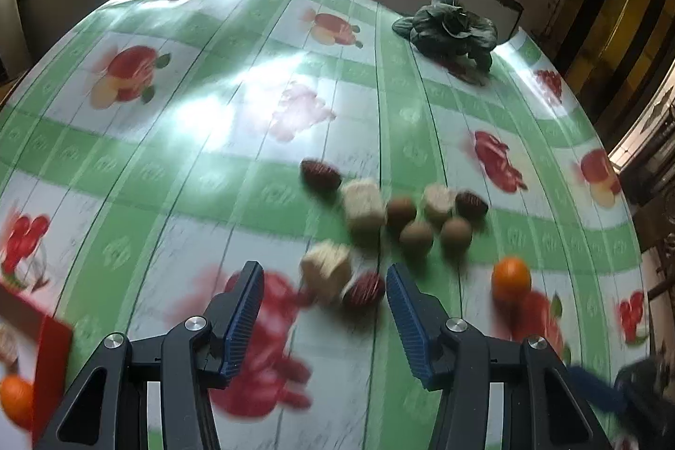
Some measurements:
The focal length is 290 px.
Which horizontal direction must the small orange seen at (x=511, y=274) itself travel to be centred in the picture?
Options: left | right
left

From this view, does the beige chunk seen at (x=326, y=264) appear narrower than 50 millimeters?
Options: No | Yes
Yes

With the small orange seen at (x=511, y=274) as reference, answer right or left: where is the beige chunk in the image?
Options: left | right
left

